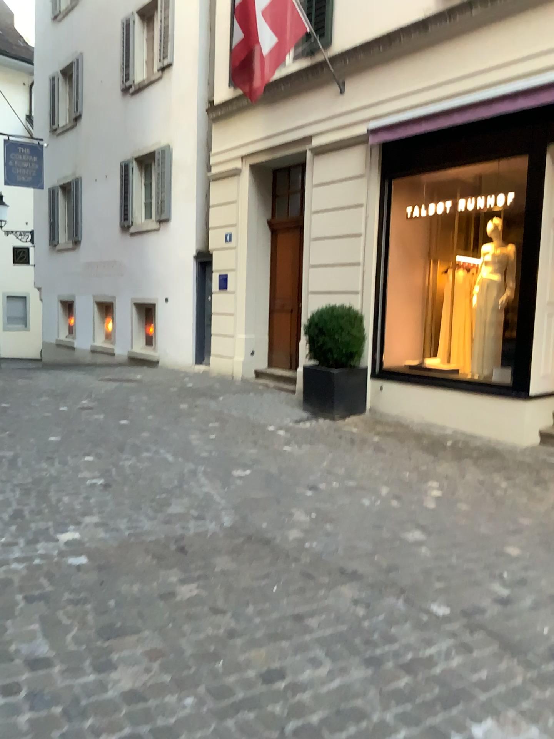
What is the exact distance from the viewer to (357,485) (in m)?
4.61

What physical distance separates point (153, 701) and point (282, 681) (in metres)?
0.45

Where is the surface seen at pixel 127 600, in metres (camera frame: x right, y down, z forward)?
(-0.62, 1.00, 2.57)

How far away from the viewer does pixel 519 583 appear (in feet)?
10.4

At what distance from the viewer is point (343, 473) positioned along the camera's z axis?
4867 mm

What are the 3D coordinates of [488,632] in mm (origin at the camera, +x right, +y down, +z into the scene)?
(905, 1156, 2627)

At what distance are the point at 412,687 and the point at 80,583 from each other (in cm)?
144

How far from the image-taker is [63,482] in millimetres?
4016

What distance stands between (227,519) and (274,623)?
1211mm

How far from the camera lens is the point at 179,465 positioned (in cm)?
473

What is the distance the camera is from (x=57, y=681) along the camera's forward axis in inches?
79.2

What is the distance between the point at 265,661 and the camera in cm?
224

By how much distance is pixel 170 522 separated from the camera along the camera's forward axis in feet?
11.6

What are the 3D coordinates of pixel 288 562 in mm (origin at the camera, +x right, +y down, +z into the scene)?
(65, 1023, 3125)

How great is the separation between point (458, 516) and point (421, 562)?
3.10 ft

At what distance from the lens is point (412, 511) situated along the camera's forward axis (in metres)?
4.16
